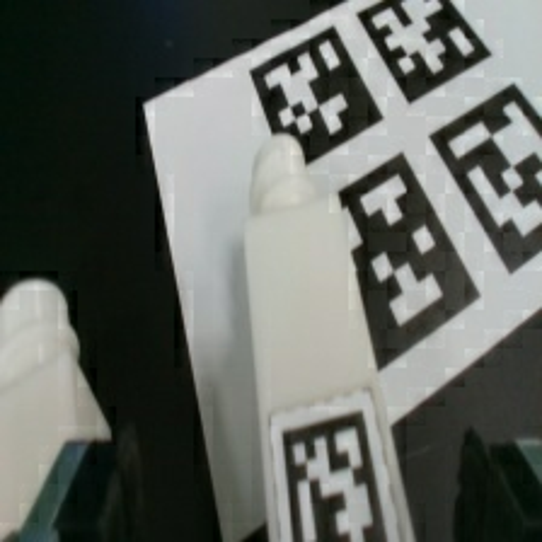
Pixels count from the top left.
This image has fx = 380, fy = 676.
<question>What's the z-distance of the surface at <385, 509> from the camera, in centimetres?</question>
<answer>Its depth is about 8.3 cm.</answer>
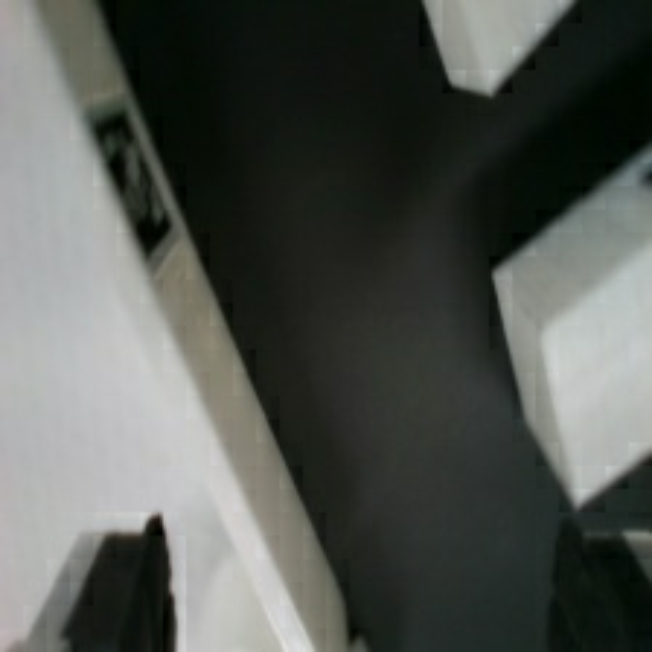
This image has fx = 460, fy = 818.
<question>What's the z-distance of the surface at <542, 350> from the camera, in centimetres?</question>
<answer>Its depth is about 11.1 cm.</answer>
